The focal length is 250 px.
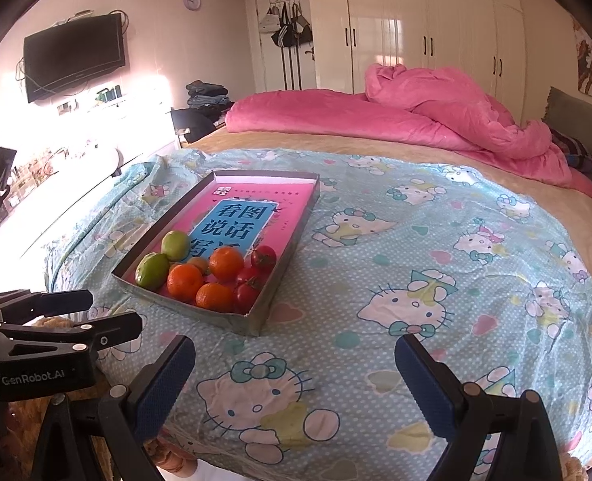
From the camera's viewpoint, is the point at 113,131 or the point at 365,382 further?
the point at 113,131

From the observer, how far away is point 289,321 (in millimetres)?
245

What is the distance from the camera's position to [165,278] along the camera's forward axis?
279mm

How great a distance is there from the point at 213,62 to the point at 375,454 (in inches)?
119.33

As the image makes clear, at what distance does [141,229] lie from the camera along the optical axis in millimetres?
397

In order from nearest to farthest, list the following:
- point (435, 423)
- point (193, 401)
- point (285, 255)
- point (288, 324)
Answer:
point (435, 423), point (193, 401), point (288, 324), point (285, 255)

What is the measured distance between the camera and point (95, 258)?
0.337 m

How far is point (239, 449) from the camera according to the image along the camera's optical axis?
0.511 feet

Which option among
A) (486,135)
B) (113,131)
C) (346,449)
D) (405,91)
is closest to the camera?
(346,449)

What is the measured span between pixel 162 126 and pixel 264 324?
1.654m

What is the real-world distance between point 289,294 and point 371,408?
150 millimetres

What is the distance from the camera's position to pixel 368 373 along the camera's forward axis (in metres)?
0.191

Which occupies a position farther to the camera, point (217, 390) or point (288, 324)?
point (288, 324)

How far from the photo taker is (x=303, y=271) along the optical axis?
295 mm

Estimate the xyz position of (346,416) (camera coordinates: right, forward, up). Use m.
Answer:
(0.042, 0.161, -0.141)

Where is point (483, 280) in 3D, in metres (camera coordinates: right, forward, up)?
(0.248, 0.258, -0.046)

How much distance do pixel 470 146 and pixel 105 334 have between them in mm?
936

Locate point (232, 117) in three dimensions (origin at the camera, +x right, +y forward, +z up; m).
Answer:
(-0.253, 0.892, 0.500)

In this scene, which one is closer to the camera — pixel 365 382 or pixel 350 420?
pixel 350 420

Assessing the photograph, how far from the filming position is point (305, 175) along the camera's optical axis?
435 mm

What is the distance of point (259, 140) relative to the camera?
0.740m

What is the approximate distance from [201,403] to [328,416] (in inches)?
4.65

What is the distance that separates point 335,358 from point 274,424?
0.083 metres
